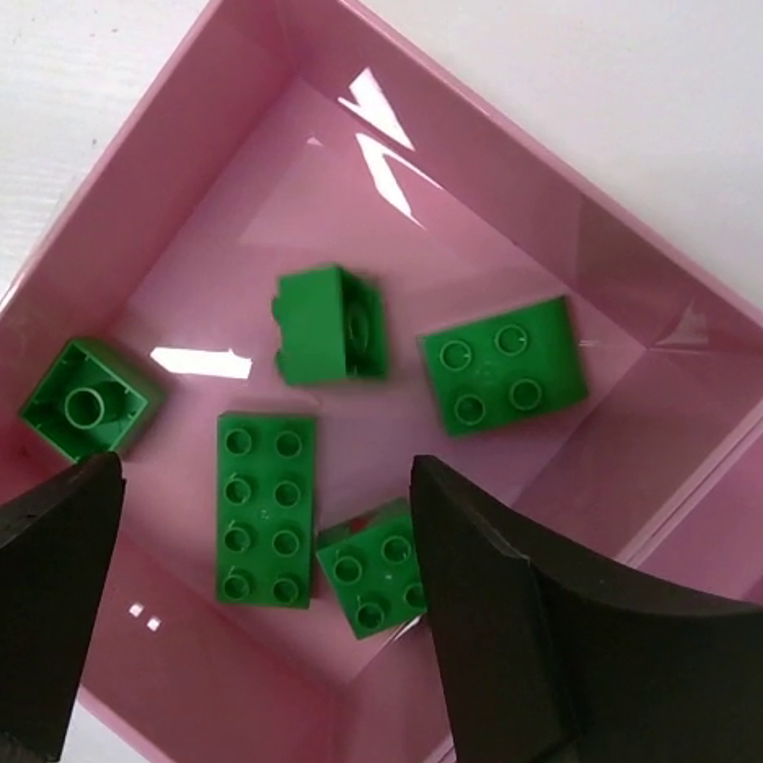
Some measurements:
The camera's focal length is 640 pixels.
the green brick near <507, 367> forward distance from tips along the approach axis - 4.2 centimeters
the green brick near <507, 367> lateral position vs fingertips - 6.9 centimeters to the right
